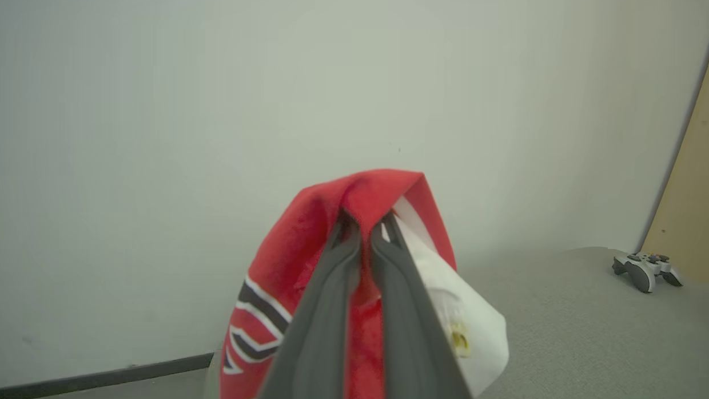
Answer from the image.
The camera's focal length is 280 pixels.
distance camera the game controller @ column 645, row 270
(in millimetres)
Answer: 598 millimetres.
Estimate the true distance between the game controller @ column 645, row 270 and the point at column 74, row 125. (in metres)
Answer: 1.25 metres.
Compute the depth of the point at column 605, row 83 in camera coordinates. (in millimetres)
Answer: 834 millimetres.
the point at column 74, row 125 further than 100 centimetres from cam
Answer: Nope.
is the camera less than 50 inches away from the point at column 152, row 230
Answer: Yep.
